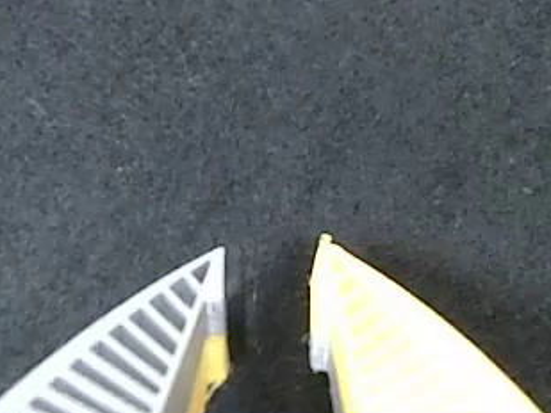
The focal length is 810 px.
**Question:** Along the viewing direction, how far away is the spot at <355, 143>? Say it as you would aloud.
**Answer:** Thirteen centimetres.

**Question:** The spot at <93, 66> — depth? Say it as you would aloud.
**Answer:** Twelve centimetres.

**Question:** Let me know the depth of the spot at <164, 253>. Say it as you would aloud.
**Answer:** Thirteen centimetres.

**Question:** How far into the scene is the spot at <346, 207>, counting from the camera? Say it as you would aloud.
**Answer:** Thirteen centimetres.

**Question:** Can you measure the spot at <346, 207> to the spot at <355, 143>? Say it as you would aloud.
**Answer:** One centimetre.

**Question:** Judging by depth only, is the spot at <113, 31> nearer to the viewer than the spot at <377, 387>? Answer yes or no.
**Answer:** No.

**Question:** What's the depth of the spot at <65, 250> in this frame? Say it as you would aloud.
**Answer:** Thirteen centimetres.

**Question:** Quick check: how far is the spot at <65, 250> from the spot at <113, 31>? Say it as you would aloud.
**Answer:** Three centimetres.

